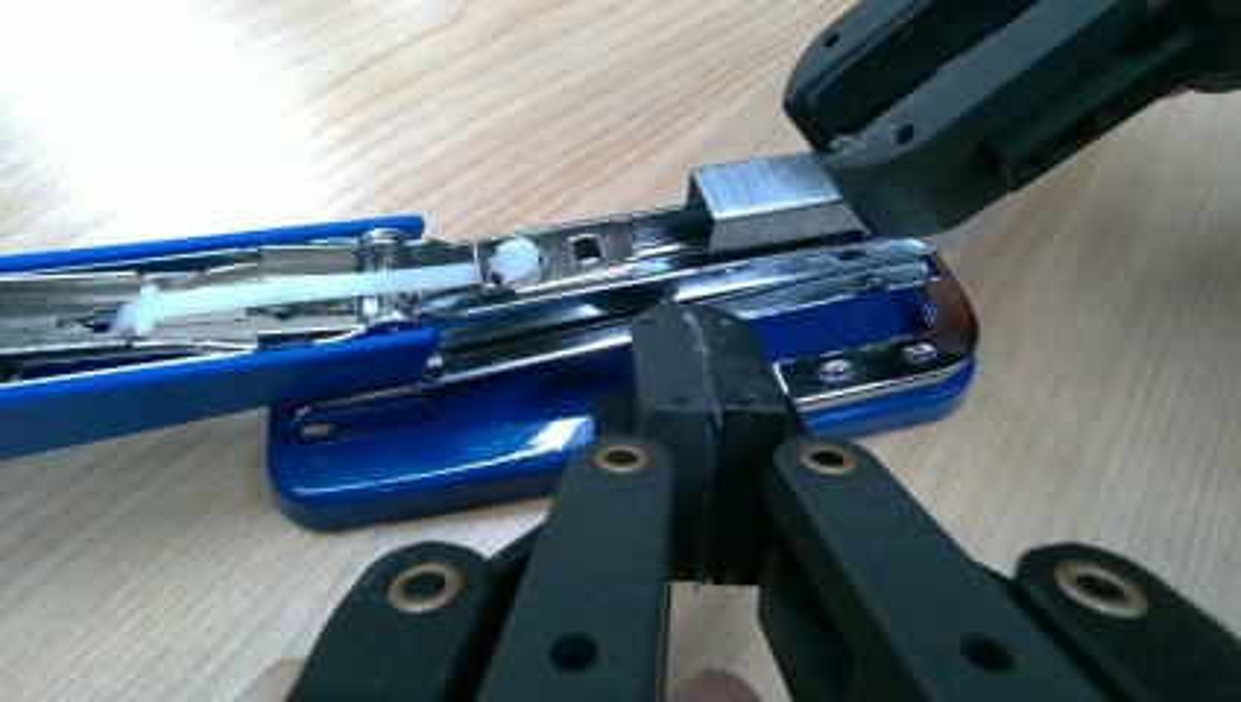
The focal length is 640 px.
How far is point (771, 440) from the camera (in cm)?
6.4
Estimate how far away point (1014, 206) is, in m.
0.168
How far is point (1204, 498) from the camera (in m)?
0.124
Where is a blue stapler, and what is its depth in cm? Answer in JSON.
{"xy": [425, 352], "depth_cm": 9.3}
